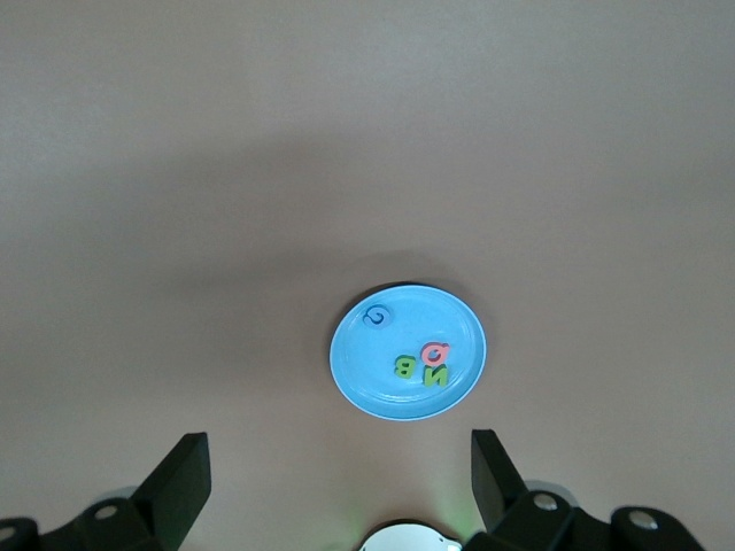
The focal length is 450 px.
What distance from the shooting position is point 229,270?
0.535m

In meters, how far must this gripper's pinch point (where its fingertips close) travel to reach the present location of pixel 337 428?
0.492

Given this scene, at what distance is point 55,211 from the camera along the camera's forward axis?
0.500m

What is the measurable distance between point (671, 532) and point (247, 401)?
576 millimetres

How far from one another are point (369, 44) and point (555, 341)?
431 millimetres

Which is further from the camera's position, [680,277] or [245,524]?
[245,524]

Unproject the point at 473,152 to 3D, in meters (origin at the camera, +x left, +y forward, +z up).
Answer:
(-0.116, 0.495, 0.140)

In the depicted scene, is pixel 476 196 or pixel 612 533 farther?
pixel 476 196

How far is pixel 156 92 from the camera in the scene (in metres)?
0.460

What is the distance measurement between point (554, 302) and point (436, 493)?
0.348m

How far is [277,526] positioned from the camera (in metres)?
0.697

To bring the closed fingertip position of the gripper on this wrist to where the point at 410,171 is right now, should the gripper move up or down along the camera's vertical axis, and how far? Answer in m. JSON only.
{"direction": "up", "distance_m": 0.179}

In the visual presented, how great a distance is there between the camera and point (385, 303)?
0.553 m

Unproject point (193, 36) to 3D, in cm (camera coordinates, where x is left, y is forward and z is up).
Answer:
(17.7, 44.2, 24.2)

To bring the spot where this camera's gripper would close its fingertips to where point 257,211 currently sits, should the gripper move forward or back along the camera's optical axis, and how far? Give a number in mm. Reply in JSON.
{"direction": "forward", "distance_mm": 346}

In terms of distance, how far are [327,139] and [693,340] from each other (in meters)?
0.550

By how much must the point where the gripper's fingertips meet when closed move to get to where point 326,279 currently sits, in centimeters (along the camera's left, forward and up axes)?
(4.2, 38.1, 5.7)

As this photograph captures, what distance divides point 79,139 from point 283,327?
0.307 metres

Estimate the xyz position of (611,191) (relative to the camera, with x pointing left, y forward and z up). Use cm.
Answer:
(-28.3, 51.7, 10.1)

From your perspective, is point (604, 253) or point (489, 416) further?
point (489, 416)

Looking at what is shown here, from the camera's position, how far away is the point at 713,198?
524 millimetres

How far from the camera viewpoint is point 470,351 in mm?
577

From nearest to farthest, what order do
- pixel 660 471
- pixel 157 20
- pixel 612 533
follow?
1. pixel 612 533
2. pixel 157 20
3. pixel 660 471

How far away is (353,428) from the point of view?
63.0 cm

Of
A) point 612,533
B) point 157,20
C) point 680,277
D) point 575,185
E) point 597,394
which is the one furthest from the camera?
point 597,394

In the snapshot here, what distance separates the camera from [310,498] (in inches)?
26.69

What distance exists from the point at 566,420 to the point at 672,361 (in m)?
0.165
